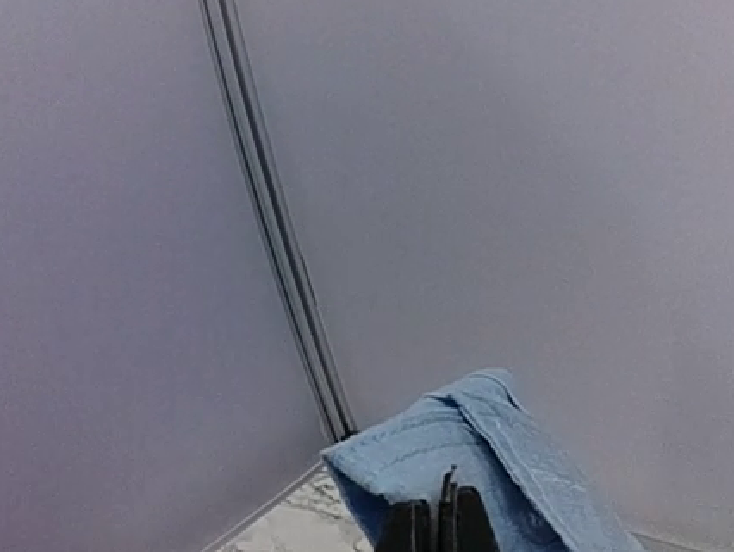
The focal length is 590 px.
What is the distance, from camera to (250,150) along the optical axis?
696mm

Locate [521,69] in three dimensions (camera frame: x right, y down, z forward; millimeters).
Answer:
(115, -154, 417)

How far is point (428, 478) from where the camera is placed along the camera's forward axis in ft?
0.37

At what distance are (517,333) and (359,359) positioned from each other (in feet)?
0.86

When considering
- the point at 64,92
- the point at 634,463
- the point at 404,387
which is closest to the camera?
the point at 634,463

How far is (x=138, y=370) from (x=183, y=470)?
0.467 ft

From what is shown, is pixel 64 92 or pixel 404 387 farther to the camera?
pixel 404 387

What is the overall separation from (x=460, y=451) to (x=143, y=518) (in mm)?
659

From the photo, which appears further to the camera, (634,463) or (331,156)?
(331,156)

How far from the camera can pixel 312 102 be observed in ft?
1.99

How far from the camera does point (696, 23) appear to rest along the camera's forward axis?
1.010ft

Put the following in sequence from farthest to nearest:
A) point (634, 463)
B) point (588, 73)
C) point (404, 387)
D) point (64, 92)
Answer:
point (404, 387)
point (64, 92)
point (634, 463)
point (588, 73)

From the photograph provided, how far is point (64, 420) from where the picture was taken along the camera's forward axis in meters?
0.58

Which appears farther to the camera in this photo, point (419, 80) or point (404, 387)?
point (404, 387)

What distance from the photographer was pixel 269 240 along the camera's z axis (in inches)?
29.21

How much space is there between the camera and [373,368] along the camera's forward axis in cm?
72.4

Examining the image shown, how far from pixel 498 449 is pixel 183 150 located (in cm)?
60.5

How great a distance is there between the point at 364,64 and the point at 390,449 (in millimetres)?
476

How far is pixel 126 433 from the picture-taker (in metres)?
0.63

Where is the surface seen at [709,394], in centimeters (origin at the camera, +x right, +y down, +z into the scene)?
(26.6, 9.8, 40.7)

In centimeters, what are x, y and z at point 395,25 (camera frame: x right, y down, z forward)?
(2.3, -21.7, 48.4)

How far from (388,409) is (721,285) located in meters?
0.46

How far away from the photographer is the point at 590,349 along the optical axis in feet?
1.57
